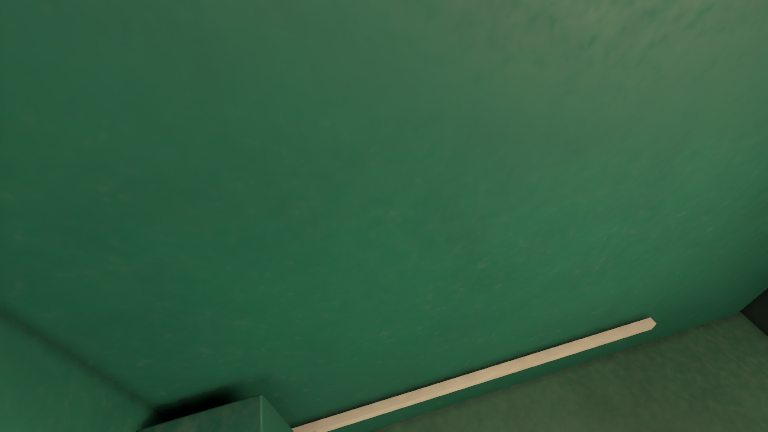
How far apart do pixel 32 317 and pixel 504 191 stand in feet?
3.923

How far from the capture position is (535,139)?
86.7 centimetres

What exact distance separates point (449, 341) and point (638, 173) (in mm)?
937

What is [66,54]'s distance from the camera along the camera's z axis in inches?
20.37

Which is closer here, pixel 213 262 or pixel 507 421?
pixel 213 262

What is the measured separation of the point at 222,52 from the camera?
56.7 cm

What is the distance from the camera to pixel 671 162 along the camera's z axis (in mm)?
1074

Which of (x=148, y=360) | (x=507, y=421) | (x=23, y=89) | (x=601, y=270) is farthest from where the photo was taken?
(x=507, y=421)

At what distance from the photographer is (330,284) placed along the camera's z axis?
1043 mm

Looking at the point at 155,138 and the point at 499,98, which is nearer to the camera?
the point at 155,138

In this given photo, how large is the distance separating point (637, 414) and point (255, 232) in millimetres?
2383

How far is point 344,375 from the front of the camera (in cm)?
147.9

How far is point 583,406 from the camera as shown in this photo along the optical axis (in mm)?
2081

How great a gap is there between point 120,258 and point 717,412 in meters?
2.933

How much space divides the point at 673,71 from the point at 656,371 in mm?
2120

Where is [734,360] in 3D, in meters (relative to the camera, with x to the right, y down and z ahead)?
(2.166, 0.893, 2.203)

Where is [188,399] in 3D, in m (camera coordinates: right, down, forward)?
(-0.701, 0.658, 1.279)

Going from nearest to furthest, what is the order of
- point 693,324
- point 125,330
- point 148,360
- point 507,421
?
point 125,330 < point 148,360 < point 507,421 < point 693,324

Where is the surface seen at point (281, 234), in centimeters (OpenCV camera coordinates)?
(-24.8, 4.5, 86.1)

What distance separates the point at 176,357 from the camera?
1088 millimetres

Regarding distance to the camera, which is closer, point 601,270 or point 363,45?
point 363,45

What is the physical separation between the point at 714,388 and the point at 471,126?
8.209ft

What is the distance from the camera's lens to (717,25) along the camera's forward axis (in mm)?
780
